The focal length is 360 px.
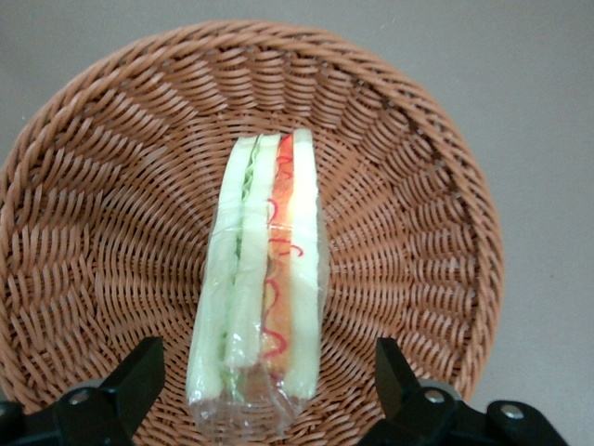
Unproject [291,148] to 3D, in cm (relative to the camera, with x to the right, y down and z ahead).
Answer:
(-0.4, -4.4, 20.1)

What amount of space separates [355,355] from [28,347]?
203 millimetres

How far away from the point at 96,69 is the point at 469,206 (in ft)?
0.70

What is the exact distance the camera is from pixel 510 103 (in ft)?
0.84

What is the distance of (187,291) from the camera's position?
0.795ft

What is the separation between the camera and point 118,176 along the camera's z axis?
0.23 m

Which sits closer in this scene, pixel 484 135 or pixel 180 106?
pixel 180 106

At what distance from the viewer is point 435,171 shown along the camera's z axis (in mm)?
210

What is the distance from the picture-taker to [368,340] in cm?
25.2

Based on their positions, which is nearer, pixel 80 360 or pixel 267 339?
pixel 267 339

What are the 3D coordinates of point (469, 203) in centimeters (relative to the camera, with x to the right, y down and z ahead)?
(9.6, -1.3, 20.2)

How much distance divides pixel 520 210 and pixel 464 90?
98 millimetres

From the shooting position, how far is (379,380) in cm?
13.9

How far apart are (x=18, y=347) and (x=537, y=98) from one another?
37.5 centimetres

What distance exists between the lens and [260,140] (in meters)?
0.21

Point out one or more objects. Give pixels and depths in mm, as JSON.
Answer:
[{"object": "sandwich", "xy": [263, 279], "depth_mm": 151}, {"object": "basket", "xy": [419, 224], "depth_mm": 239}]

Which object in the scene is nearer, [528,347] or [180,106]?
[180,106]

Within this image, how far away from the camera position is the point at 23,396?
202 mm
